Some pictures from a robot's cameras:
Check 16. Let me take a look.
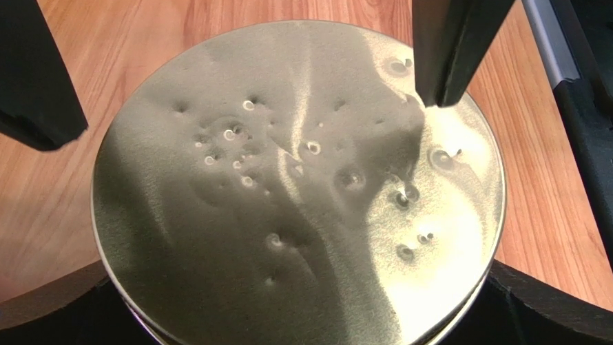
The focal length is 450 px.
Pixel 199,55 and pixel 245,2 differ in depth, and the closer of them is pixel 199,55.
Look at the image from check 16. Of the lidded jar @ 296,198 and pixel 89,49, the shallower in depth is the lidded jar @ 296,198.
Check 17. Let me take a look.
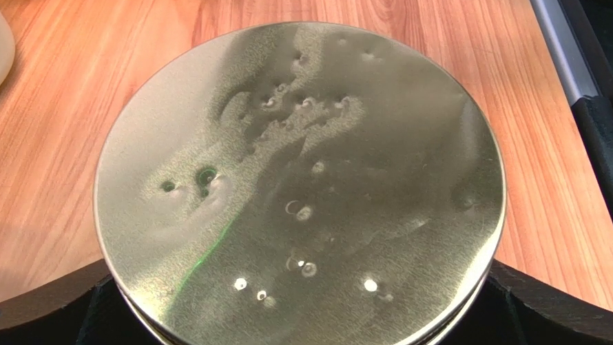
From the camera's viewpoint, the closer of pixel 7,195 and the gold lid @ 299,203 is the gold lid @ 299,203.
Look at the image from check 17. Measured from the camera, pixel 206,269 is 3.0 inches away.
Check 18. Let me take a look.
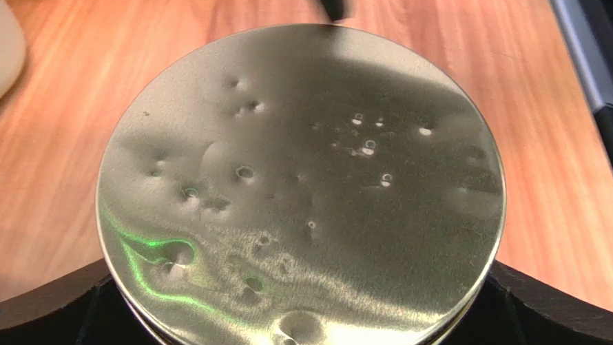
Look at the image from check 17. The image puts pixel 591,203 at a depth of 6.4 inches.
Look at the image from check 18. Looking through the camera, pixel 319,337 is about 2.8 inches away.
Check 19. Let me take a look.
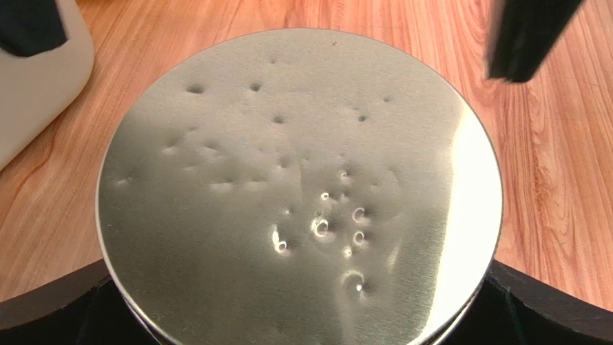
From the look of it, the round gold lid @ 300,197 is 3.3 inches from the camera.
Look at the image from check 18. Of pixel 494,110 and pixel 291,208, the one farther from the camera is pixel 494,110.
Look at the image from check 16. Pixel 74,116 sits 3.8 inches from the camera.
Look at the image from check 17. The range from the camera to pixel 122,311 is 4.0 inches.
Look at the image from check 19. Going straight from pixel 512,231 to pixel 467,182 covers 3.3 inches.
